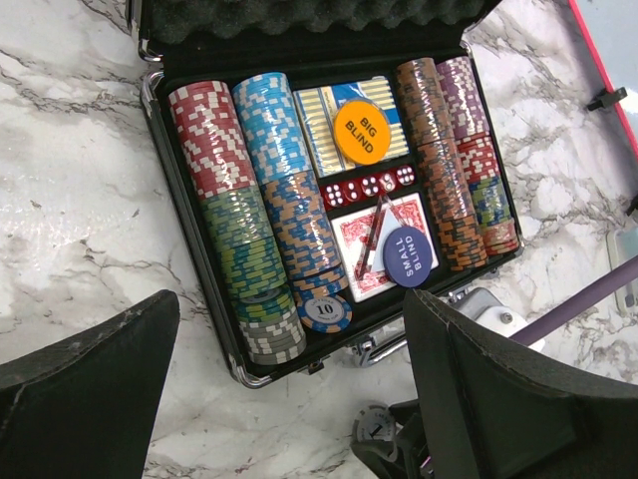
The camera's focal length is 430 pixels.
[request] How far is the point at column 159, row 148 from where the picture was taken? Use cm. Tell me briefly.
[reply] Roughly 26.8 centimetres from the viewpoint.
[request] Guess how far the point at column 514, row 117 is from the lens. Use cm. Tell me briefly.
[reply] Somewhere near 47.8 centimetres.
[request] Seen from the camera, which is farther off, the point at column 73, row 98 or the point at column 91, row 364? Tell me briefly.
[reply] The more distant is the point at column 73, row 98.
[request] Say whether the point at column 367, row 330 sits closer to the lens than the point at column 215, row 297 does.
[reply] No
[request] depth from camera for the point at column 203, row 188
Use cm. Tell me briefly.
[reply] It's roughly 26.3 centimetres from the lens.
[request] If I drew a straight line from the point at column 73, row 98 to the point at column 367, row 330, how long would it be? Use cm. Tell me briefly.
[reply] Just about 24.8 centimetres.
